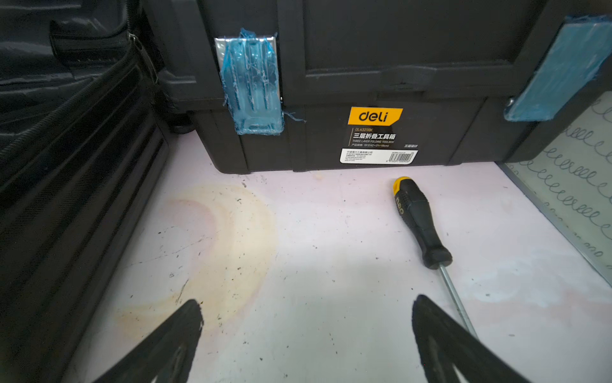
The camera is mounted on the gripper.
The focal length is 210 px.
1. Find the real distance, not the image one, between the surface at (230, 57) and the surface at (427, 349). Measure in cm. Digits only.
19.6
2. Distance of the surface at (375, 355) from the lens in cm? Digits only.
14.6
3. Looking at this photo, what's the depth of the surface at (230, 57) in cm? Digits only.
15.9
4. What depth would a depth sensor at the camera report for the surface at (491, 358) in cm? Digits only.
6.2
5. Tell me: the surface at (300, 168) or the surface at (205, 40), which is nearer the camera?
surface at (205, 40)
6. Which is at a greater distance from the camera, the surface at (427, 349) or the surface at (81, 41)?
surface at (81, 41)
